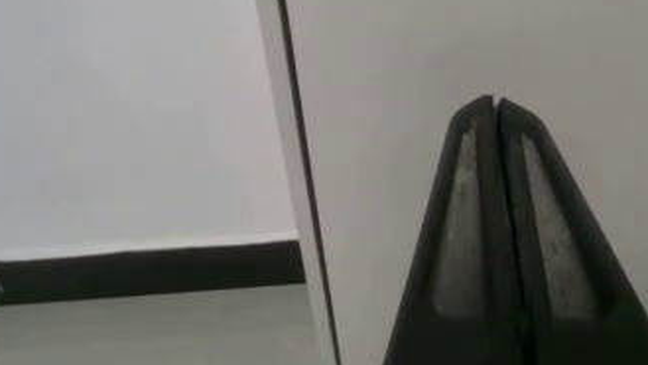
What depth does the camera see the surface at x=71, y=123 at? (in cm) Its depth is about 62.2 cm.
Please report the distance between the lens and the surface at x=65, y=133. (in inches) It's roughly 24.8 in from the lens.
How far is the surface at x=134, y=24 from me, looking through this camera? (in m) I'd estimate 0.551 m.
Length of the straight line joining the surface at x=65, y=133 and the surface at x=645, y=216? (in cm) ~50.5 cm
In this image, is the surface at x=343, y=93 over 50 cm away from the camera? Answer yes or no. no
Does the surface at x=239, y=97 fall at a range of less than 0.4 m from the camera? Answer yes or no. no
